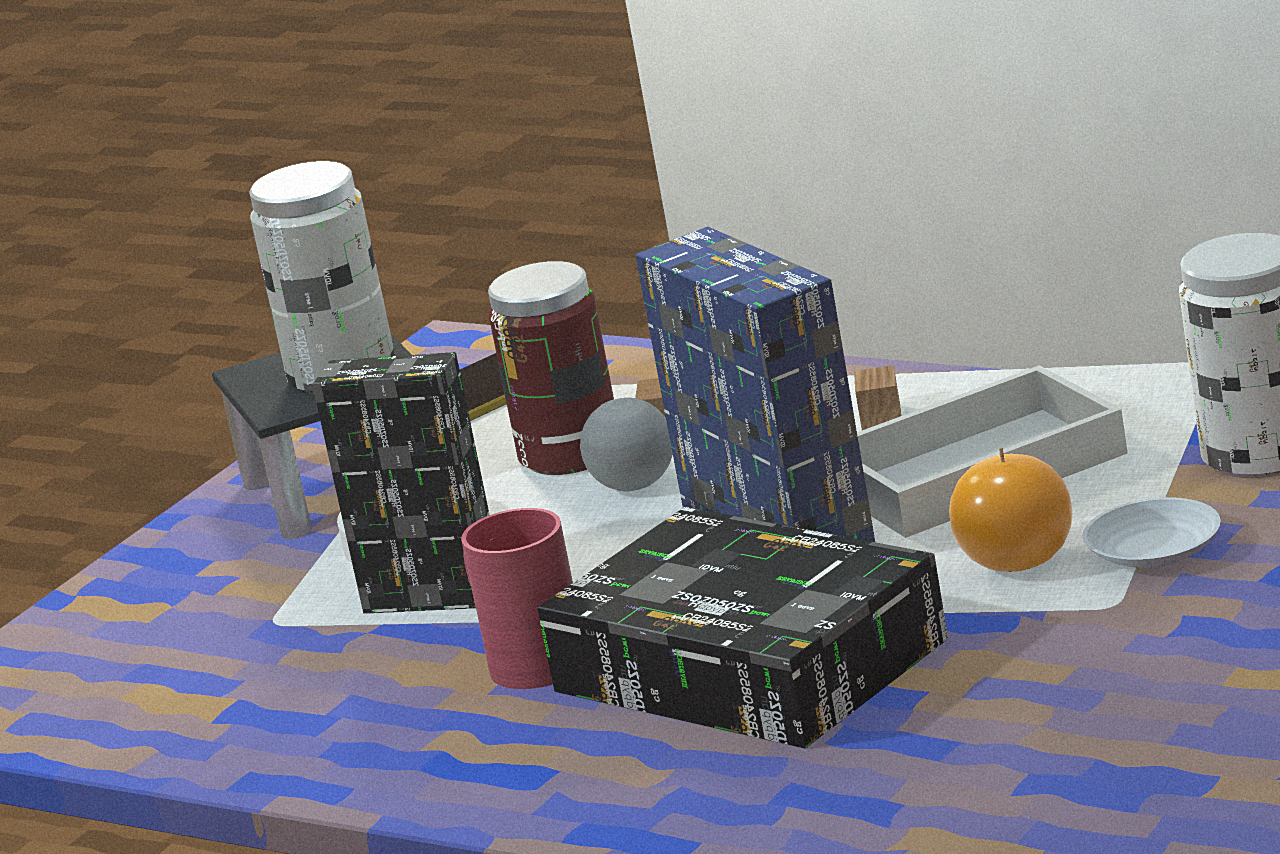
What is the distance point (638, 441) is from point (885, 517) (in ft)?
0.651

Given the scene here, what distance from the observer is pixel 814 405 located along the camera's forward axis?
112.04 inches

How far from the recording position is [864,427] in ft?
10.127

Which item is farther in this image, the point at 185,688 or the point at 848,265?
the point at 848,265

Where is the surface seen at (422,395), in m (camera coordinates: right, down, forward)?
(-0.145, -0.021, 2.870)

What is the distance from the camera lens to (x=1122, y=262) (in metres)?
3.485

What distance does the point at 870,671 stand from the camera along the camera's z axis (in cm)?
270.6

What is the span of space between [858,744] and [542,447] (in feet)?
1.707

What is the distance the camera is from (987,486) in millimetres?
2806

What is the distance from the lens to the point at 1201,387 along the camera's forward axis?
9.504 ft

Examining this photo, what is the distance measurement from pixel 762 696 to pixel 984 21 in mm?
951

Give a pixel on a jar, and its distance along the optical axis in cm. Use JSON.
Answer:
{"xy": [549, 361], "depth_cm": 307.0}

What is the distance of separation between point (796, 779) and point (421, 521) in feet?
1.318

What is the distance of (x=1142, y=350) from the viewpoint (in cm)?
351.2

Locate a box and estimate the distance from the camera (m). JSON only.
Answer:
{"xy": [403, 477], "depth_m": 2.901}

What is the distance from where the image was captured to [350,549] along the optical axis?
293.5 centimetres

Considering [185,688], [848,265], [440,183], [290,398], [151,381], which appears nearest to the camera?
[185,688]

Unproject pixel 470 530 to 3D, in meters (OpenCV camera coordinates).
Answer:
(-0.111, 0.068, 2.810)
